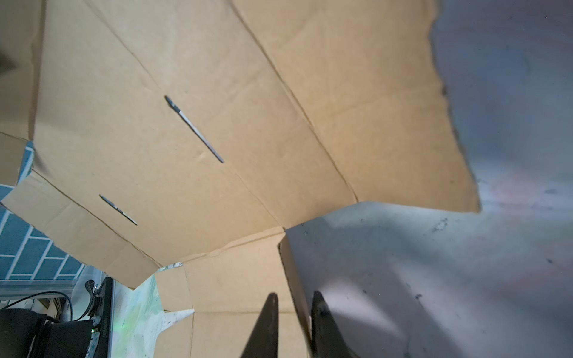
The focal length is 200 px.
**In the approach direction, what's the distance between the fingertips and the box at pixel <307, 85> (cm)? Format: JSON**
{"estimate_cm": 1.4}

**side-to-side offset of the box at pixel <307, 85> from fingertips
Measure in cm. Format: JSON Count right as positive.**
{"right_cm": 0.7}

